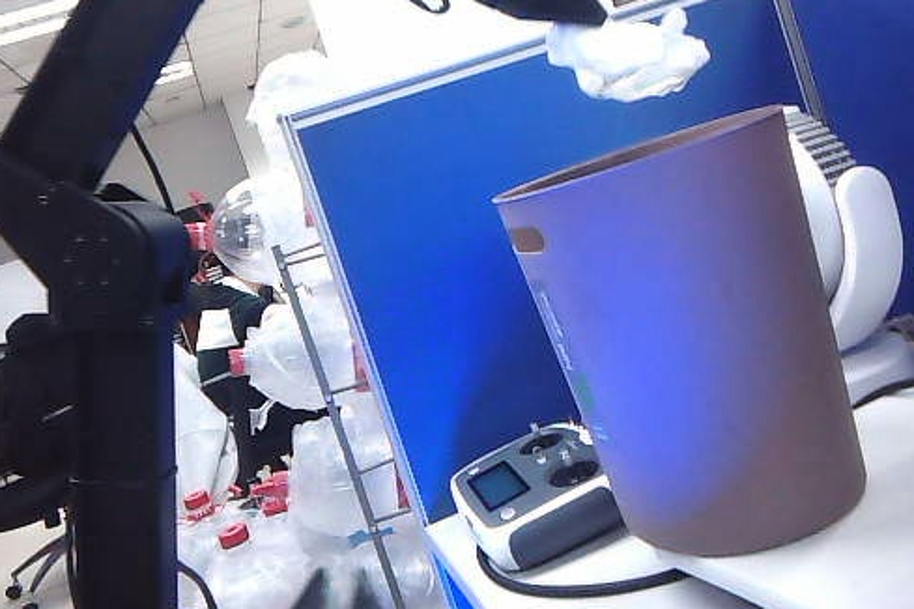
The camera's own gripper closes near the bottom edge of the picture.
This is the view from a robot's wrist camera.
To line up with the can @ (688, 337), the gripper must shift right.
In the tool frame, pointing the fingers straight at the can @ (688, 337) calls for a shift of 0.163 metres right and 0.229 metres down.
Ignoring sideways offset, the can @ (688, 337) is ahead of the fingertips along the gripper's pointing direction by 0.348 metres.
